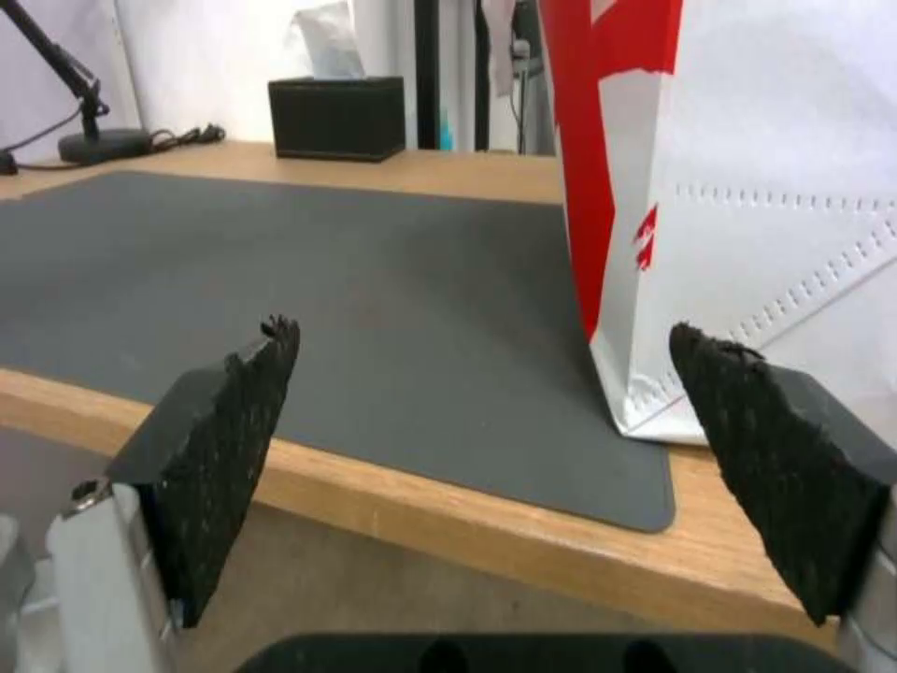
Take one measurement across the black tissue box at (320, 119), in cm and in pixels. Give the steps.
Physical size ≈ 22.9 cm
Edge pixels: (272, 120), (404, 118)
Size in pixels = sqrt((404 - 272)^2 + (120 - 118)^2) = 132 px
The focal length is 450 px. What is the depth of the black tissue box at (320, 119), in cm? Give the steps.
Depth = focal length * physical size / size in pixels = 450 * 22.9 / 132 = 78.1 cm
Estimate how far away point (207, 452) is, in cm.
8.6
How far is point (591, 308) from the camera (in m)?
0.258
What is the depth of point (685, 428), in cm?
22.5
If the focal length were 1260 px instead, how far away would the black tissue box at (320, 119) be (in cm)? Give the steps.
Depth = focal length * physical size / size in pixels = 1260 * 22.9 / 132 = 218.6 cm
